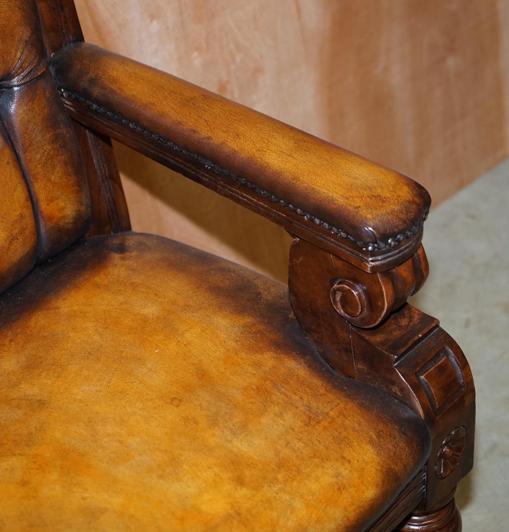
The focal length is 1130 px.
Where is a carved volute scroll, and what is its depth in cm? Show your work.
Position in the image: (390, 349)
Opposite edges: (297, 239), (471, 464)
Span in pixels = sqrt((471 - 297)^2 + (464 - 239)^2) = 284 px
Real span: about 23.1 cm
Distance from the camera = focal length * real span / span in pixels = 1130 * 23.1 / 284 = 91.9 cm
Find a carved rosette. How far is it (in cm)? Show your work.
Position in the image: (451, 452)
Opposite edges: (439, 477), (462, 426)
Span in pixels = sqrt((462 - 439)^2 + (477 - 426)^2) = 56 px
Real span: about 4.7 cm
Distance from the camera = focal length * real span / span in pixels = 1130 * 4.7 / 56 = 94.8 cm
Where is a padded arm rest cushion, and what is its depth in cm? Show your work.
Position in the image: (250, 146)
Opposite edges: (53, 56), (420, 229)
Span in pixels = sqrt((420 - 53)^2 + (229 - 56)^2) = 406 px
Real span: about 32.4 cm
Distance from the camera = focal length * real span / span in pixels = 1130 * 32.4 / 406 = 90.2 cm
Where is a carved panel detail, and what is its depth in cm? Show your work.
Position in the image: (441, 380)
Opposite edges: (440, 413), (442, 347)
Span in pixels = sqrt((442 - 440)^2 + (413 - 347)^2) = 66 px
Real span: about 5.4 cm
Distance from the camera = focal length * real span / span in pixels = 1130 * 5.4 / 66 = 92.5 cm
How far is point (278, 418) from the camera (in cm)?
89.2
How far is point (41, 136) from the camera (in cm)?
102.1
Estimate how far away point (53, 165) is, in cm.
103.6
